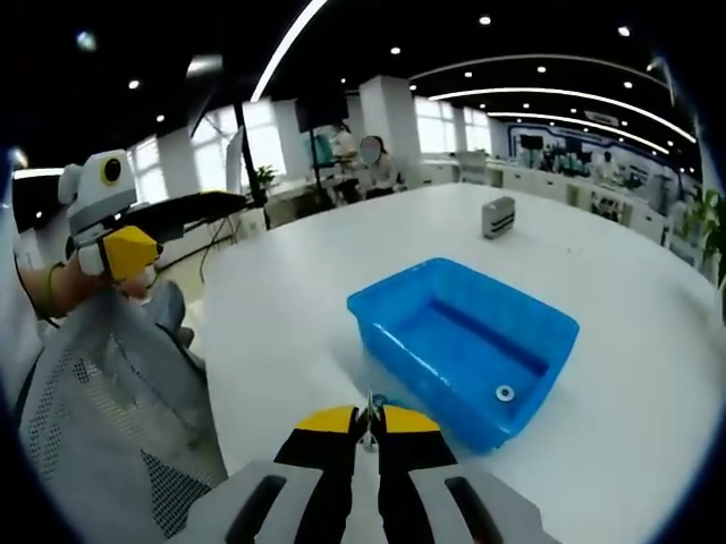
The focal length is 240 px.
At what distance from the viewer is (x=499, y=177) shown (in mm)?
2279

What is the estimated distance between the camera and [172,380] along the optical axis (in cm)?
17.1

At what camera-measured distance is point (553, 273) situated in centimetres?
28.3

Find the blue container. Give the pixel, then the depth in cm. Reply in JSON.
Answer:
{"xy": [391, 309], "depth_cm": 23.2}

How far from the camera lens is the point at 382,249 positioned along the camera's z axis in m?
0.416

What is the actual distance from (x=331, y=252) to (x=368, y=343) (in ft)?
0.869

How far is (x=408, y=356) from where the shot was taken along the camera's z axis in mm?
151

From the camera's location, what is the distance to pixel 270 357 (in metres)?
0.227

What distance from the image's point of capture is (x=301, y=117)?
157.0 cm

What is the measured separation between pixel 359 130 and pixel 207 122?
2891 mm

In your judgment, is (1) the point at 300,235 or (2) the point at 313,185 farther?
(2) the point at 313,185

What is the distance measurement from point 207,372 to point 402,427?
0.234m

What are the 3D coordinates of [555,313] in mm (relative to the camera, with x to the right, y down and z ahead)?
(151, 17, 147)

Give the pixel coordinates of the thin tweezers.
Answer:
(371, 404)

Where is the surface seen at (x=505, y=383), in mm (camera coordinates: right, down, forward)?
(112, 74, 160)

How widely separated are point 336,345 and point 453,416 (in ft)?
0.440

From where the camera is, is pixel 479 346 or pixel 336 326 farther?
pixel 336 326

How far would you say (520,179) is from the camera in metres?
1.962

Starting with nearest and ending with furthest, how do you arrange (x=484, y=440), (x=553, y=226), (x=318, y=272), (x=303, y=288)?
(x=484, y=440) → (x=303, y=288) → (x=318, y=272) → (x=553, y=226)
